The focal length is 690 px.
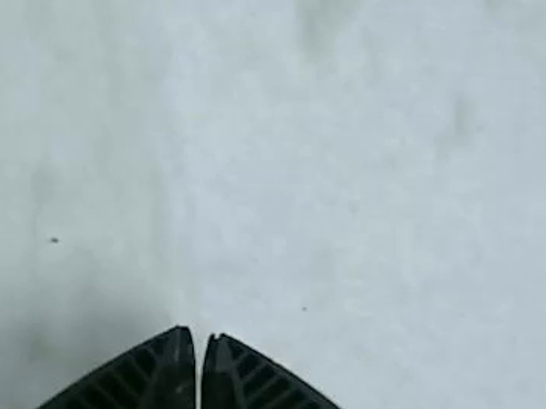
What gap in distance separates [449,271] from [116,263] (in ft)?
0.247

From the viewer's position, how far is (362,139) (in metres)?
0.156

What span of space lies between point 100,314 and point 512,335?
0.094 metres

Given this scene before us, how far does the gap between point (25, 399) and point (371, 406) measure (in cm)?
7.2

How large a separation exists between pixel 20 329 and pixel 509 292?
0.109 meters

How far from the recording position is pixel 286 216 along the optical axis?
14.8cm

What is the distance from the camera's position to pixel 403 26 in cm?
16.2

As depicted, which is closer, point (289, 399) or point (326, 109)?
point (289, 399)

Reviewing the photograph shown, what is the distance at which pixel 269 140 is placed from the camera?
5.84 inches

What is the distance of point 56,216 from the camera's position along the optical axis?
0.132 m

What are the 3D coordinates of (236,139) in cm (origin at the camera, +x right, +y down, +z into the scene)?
(-0.8, -1.4, 14.6)

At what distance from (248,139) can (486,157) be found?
58mm

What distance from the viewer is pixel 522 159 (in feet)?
0.556

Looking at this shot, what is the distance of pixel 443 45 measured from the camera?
0.543 ft

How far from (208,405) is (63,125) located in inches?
2.39

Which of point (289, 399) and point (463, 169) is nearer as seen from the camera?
point (289, 399)

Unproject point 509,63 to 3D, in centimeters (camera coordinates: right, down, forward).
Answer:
(5.6, -3.3, 17.1)

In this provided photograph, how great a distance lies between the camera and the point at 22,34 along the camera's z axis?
0.133m

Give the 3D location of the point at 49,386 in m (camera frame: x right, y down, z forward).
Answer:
(-0.042, 0.035, 0.128)

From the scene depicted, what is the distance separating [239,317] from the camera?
0.142 meters
